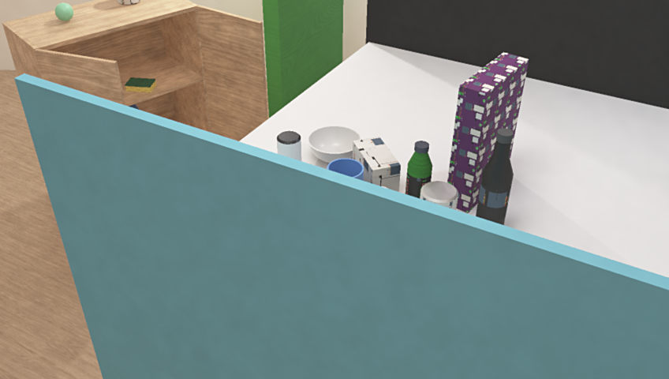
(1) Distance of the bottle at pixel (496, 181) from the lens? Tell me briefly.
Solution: I'd estimate 4.3 ft.
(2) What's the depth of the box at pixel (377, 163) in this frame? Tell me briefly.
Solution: The depth is 4.9 ft.
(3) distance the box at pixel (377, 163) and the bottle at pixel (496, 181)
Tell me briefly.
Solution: The distance is about 0.9 ft.
